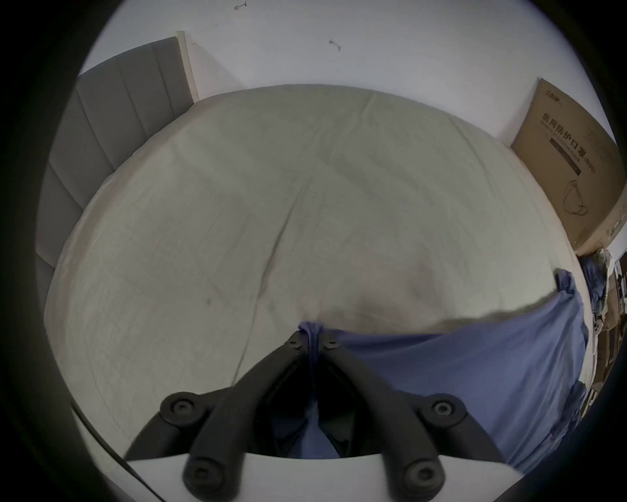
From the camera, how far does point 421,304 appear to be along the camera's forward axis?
0.122m

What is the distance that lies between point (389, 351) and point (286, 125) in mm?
333

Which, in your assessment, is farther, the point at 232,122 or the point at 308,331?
the point at 232,122

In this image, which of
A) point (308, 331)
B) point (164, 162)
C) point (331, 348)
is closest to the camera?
point (331, 348)

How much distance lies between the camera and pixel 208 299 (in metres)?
0.121

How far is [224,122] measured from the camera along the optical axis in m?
0.294

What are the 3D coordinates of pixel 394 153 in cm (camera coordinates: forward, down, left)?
(22.3, -14.0, -11.5)

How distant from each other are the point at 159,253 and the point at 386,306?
0.678ft

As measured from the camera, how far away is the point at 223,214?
16.2 centimetres

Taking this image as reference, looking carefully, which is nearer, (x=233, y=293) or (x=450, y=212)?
(x=233, y=293)

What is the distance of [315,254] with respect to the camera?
141 mm

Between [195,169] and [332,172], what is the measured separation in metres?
0.185

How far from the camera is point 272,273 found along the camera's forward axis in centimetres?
13.3

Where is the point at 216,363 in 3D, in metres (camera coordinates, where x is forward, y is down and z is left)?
(0.099, 0.076, 0.066)

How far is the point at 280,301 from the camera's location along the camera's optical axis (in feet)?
0.404

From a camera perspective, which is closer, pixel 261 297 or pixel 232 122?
pixel 261 297

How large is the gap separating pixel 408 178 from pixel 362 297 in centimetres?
16.0

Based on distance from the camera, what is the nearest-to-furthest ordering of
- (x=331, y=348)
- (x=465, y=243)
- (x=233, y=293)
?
1. (x=331, y=348)
2. (x=233, y=293)
3. (x=465, y=243)

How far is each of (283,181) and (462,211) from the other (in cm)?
21.1

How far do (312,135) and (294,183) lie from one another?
0.119 m

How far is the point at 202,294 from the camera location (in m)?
0.123

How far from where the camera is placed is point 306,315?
0.119 metres

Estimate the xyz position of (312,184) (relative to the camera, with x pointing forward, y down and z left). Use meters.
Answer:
(0.181, -0.069, 0.002)
